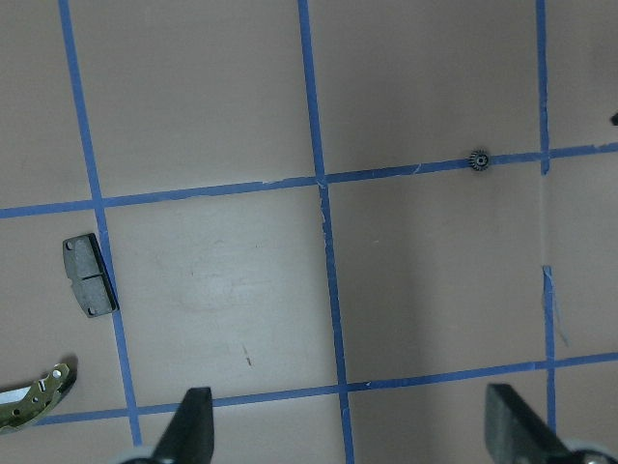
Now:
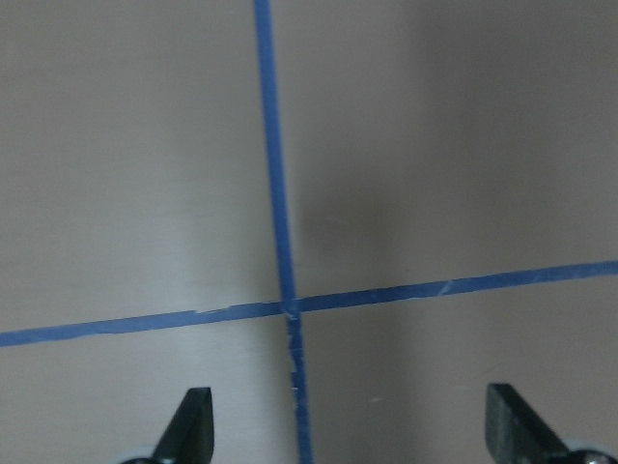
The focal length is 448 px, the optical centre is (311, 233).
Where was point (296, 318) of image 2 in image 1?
[325, 187]
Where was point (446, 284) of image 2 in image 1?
[418, 167]
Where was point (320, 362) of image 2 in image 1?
[339, 216]
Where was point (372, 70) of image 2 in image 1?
[373, 31]
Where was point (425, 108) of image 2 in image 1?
[405, 55]
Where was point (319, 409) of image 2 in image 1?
[338, 247]
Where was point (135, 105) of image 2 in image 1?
[229, 50]
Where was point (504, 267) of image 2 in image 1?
[454, 156]
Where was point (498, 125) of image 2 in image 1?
[450, 66]
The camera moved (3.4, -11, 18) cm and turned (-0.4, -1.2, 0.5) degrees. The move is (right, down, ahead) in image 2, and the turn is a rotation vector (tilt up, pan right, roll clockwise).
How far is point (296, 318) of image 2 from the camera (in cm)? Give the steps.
Match in image 1: (325, 187)
Lens distortion: small
With the camera's turn undone = (325, 187) rotated by (0.4, 1.2, -0.5) degrees = (334, 184)
Parallax in y = 184 - 318 = -134 px
Pixels from centre = 184 - 233 = -49 px
Depth = (focal length × move down - pixels from centre × move ahead) / parallax = (448 × (-11) - (-49) × 18) / (-134) = (-4928 - (-882)) / (-134) = -4046 / (-134) = 30.2 cm
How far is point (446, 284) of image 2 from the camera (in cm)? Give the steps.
Match in image 1: (418, 167)
Lens distortion: small
With the camera's turn undone = (418, 167) rotated by (0.4, 1.2, -0.5) degrees = (427, 162)
Parallax in y = 162 - 284 = -122 px
Pixels from centre = 162 - 233 = -71 px
Depth = (focal length × move down - pixels from centre × move ahead) / parallax = (448 × (-11) - (-71) × 18) / (-122) = (-4928 - (-1278)) / (-122) = -3650 / (-122) = 29.9 cm
